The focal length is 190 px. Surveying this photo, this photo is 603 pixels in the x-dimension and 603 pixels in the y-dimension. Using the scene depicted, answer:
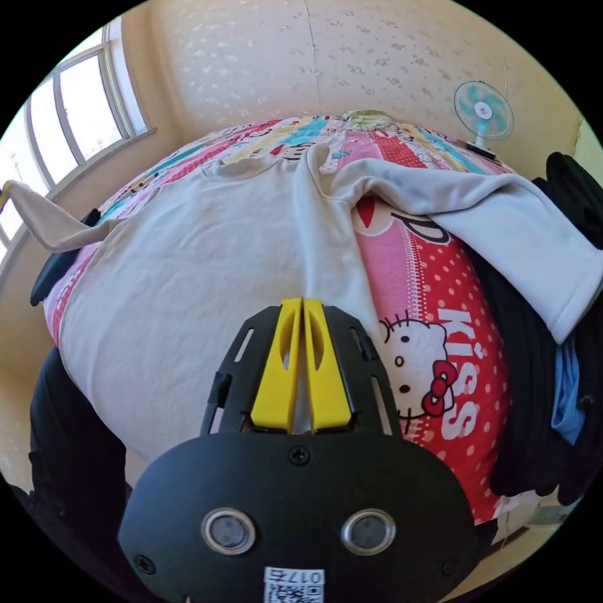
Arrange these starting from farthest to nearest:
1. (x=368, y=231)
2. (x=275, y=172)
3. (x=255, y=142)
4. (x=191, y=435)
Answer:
(x=255, y=142), (x=275, y=172), (x=368, y=231), (x=191, y=435)

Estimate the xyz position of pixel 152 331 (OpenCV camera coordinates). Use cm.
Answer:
(-16.3, 3.2, 17.3)

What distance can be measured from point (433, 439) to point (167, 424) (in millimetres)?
219

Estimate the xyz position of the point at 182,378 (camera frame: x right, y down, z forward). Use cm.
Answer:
(-10.8, 6.9, 14.6)

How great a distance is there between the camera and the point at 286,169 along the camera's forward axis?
39.5 cm

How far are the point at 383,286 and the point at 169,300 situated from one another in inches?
9.56

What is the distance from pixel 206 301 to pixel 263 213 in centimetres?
17.9

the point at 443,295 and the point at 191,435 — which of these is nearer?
the point at 191,435

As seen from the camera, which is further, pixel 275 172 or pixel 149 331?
pixel 275 172

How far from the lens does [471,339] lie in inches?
5.71

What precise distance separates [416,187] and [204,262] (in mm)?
334

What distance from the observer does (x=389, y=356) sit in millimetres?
146

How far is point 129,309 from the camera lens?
0.625ft

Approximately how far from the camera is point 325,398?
0.07 metres

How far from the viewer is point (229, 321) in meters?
0.18

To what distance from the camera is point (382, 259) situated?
21.3cm

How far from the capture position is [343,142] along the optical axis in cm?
59.3
